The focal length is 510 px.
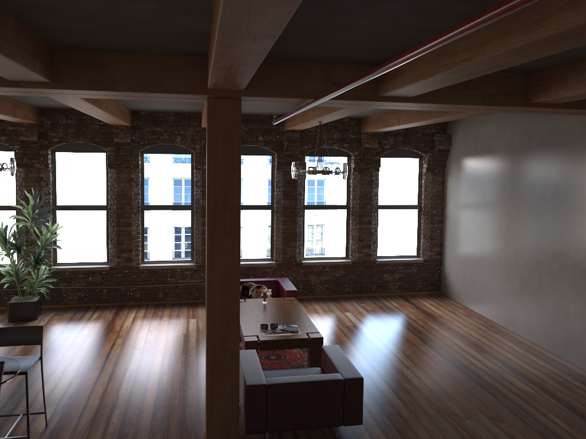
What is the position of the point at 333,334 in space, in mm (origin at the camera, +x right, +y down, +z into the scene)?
(599, 2058, 7521)

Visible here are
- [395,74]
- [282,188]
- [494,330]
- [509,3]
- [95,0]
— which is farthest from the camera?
[282,188]

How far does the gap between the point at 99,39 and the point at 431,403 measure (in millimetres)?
4725

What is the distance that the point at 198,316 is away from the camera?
8.32 m

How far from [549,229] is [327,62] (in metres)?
4.48

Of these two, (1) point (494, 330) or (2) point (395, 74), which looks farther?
(1) point (494, 330)

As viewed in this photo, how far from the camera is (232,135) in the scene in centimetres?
434

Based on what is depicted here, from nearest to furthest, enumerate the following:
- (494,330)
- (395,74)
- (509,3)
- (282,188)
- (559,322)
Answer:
(509,3) → (395,74) → (559,322) → (494,330) → (282,188)

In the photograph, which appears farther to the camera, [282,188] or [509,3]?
[282,188]

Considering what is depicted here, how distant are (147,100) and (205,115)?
1.24 meters

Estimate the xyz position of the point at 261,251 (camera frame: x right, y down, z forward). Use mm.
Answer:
(-584, 1034, 9496)

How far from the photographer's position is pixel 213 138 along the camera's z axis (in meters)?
4.32

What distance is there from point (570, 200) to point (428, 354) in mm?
2735

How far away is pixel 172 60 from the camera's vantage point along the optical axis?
4094 mm

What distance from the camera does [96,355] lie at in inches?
259

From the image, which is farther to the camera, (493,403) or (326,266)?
(326,266)

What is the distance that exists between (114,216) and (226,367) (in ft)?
16.9

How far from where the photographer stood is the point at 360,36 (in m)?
3.41

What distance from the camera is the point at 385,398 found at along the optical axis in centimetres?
549

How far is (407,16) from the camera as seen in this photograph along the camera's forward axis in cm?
293

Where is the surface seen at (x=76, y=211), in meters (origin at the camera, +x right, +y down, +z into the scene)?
(-3.77, 0.26, 8.84)

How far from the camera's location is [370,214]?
9670 millimetres

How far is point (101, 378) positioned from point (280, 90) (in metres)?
4.03
